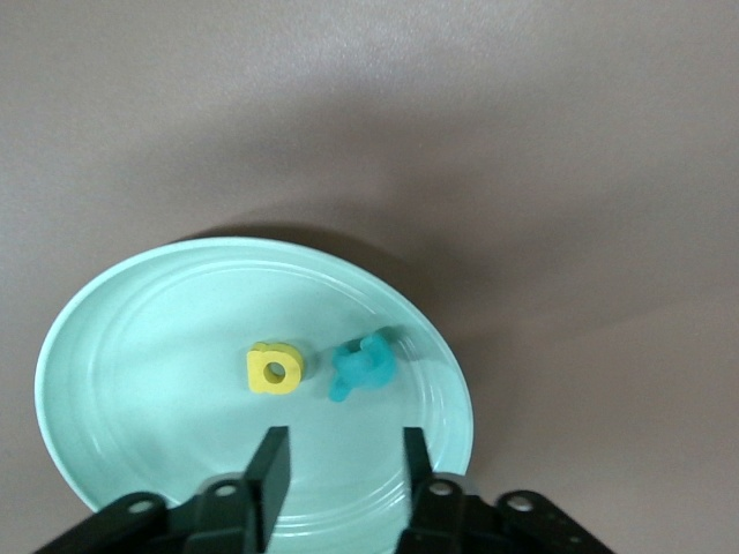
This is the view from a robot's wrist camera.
- Let me know the depth of the green plate near x=140, y=323. (Unit: centimetres) Format: JSON
- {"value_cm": 20.1}
- need to line up on the green plate near x=140, y=323, how much each way
(Unit: centimetres) Format: JSON Use signs: + is right and down.
- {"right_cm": -9.5, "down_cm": -4.0}
